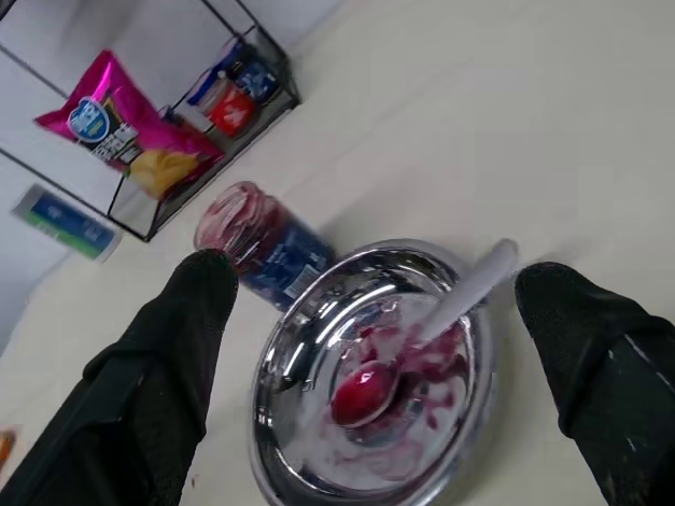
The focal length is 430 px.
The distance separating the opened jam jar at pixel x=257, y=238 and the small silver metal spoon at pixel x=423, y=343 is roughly 0.115 meters.
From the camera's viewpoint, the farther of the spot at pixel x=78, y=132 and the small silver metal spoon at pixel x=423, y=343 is the spot at pixel x=78, y=132.
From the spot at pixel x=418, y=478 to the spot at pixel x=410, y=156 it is 0.217 meters.
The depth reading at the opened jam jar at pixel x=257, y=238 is 0.255 meters.
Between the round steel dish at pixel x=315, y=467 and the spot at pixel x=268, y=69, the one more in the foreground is the round steel dish at pixel x=315, y=467.
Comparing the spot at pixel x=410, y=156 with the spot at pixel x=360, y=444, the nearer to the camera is the spot at pixel x=360, y=444.
